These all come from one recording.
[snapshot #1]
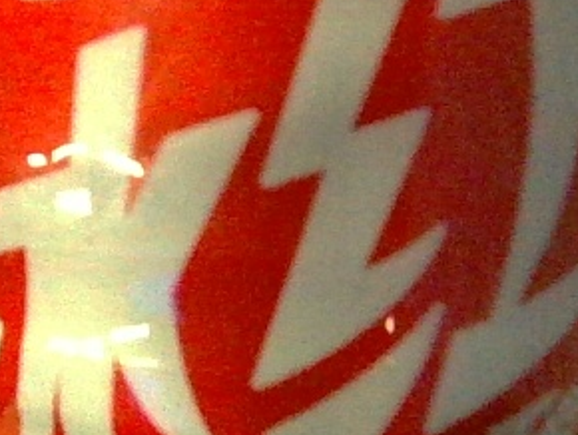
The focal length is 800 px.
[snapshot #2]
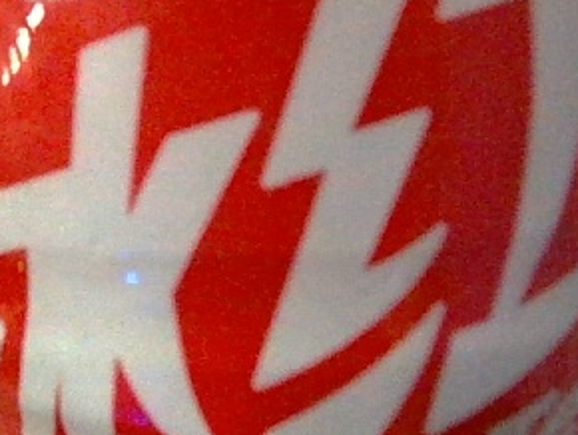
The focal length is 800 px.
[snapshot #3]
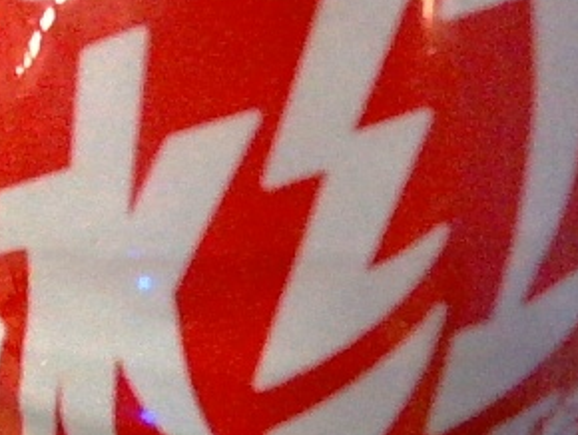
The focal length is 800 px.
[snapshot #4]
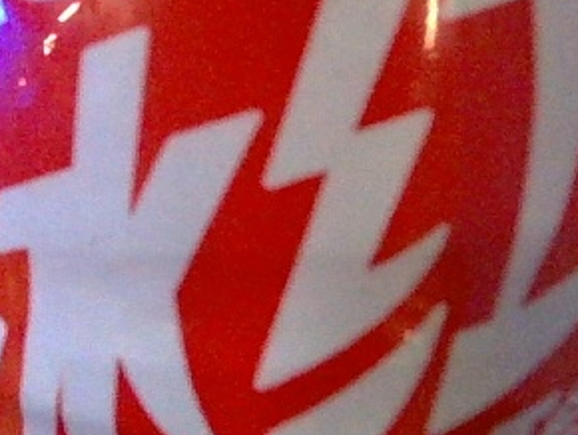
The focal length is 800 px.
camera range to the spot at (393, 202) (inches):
2.2
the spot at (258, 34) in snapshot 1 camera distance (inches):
2.1
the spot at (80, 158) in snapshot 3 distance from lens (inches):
2.1
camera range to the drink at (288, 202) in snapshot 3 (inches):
2.1
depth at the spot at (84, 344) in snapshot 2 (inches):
2.5
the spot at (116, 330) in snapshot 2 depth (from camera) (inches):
2.5
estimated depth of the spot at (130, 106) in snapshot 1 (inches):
2.2
